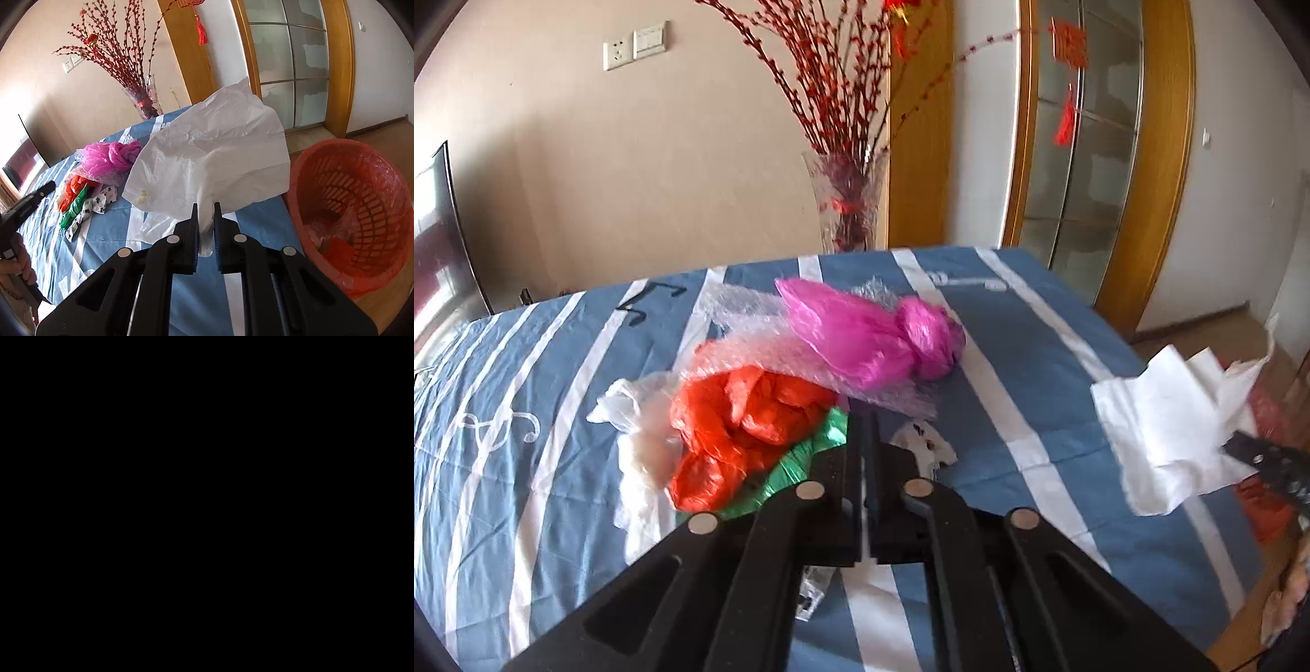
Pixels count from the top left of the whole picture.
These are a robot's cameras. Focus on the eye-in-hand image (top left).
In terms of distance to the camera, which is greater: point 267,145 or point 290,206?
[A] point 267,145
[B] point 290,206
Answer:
[B]
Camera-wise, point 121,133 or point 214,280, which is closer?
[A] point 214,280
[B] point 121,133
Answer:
[A]
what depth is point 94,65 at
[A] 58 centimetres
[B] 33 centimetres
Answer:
[A]
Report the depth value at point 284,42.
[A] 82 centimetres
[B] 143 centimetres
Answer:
[A]
